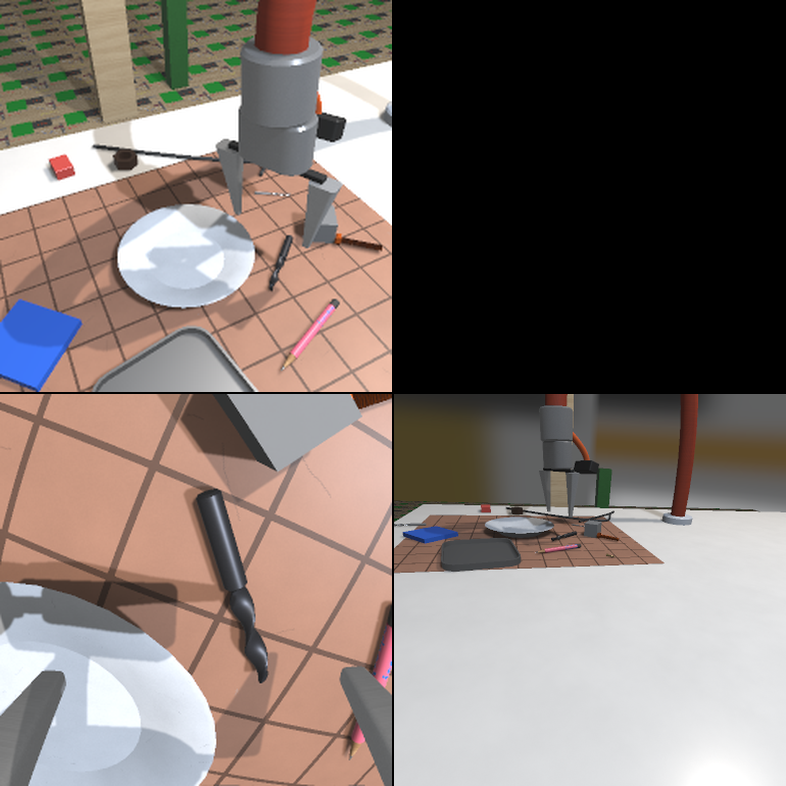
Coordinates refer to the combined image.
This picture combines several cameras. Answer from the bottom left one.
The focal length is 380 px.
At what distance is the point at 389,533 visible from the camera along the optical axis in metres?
0.145

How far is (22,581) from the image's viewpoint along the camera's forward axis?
0.148m

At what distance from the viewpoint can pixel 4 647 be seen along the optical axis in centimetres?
15.7

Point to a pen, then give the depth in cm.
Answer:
[384, 659], 16.4 cm

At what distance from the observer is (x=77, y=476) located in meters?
0.131

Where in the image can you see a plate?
(105, 717)

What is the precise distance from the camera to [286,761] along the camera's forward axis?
201 millimetres

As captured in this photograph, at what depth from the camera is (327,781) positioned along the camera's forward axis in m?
0.214

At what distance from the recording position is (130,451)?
0.128m

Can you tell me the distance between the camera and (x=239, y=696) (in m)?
0.177
